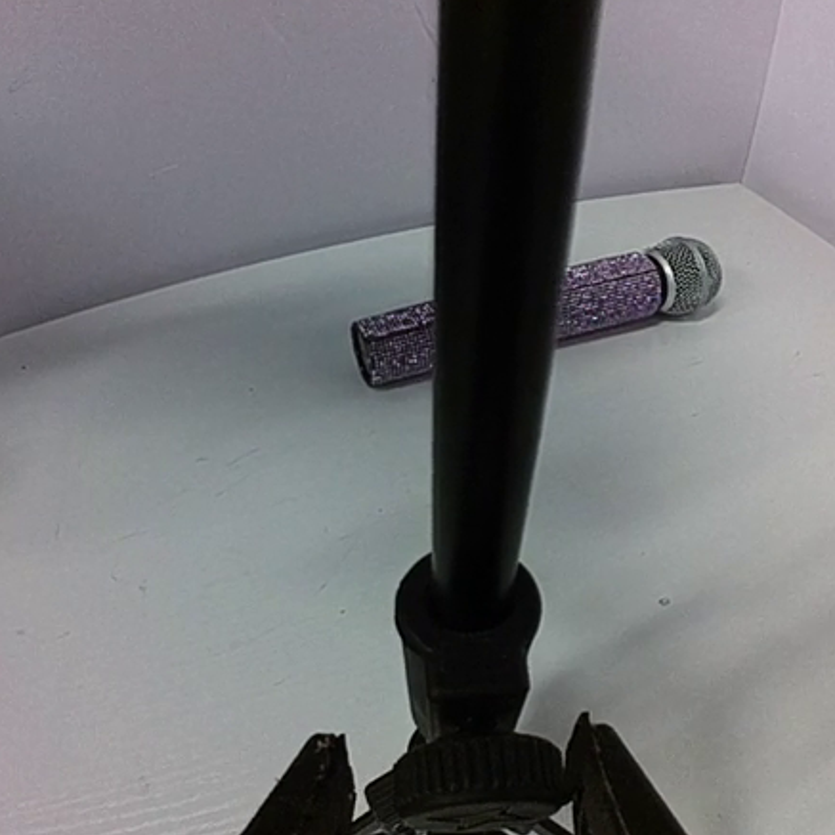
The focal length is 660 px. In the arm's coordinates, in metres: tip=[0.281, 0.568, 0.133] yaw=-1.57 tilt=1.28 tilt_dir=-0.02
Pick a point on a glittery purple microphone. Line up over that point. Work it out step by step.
Glittery purple microphone: at (610, 297)
Where the gripper would land: (458, 762)
Error right in the image ≈ 0.096 m
Error up in the image ≈ 0.291 m
Image right, in the arm's axes = (cos(yaw), sin(yaw)) = (cos(-1.57), sin(-1.57)) = (0.001, -1.000)
Image up, in the arm's axes = (-sin(yaw), cos(yaw)) = (1.000, 0.001)
Move = error right × image right + error up × image up = 0.096 × (0.001, -1.000) + 0.291 × (1.000, 0.001) = (0.291, -0.096) m
New position = tip + move = (0.281, 0.568) + (0.291, -0.096) = (0.572, 0.472) m
Length of the move = √(0.291² + (-0.096)²) = 0.306 m
Already lined up (within 0.02 m)? 0.306 ≥ 0.02, so no
